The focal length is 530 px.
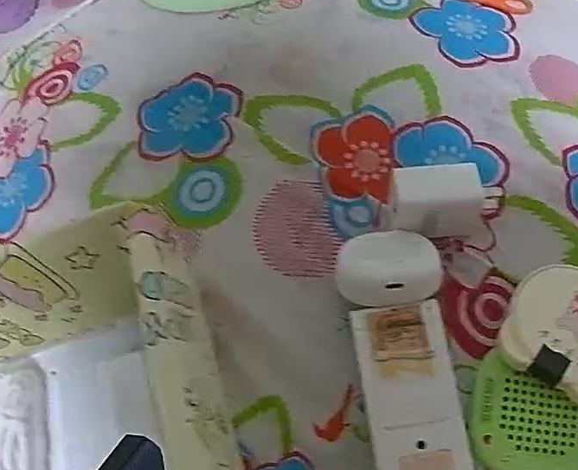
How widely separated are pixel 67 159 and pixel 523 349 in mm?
313

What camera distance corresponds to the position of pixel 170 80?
1.233ft

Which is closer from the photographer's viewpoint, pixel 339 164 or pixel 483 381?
pixel 483 381

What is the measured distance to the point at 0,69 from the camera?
0.42 m

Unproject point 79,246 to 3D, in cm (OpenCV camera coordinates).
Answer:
(-8.8, 0.3, 21.1)

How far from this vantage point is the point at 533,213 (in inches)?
11.51

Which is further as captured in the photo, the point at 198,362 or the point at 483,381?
the point at 483,381

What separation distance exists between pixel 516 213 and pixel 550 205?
0.02 metres

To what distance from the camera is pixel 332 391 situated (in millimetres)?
256

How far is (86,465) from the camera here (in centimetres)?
24.3

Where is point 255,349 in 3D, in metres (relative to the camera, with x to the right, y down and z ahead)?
(-0.018, 0.059, 0.271)

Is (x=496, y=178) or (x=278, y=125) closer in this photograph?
(x=496, y=178)

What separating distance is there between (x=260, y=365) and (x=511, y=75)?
0.27 m

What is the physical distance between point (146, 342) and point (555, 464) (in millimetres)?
197

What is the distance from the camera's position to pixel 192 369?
0.628 ft

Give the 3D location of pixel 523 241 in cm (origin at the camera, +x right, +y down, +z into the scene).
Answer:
(13.4, 0.2, 28.4)

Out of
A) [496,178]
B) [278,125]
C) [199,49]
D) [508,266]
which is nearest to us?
[508,266]

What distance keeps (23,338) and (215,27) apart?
0.28 meters

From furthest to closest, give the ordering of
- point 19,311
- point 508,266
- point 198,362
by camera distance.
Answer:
point 508,266 → point 19,311 → point 198,362

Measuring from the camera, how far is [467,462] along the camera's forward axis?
214mm

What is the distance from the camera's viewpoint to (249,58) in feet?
1.24

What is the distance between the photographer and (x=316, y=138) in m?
0.34

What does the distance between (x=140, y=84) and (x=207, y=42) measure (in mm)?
60
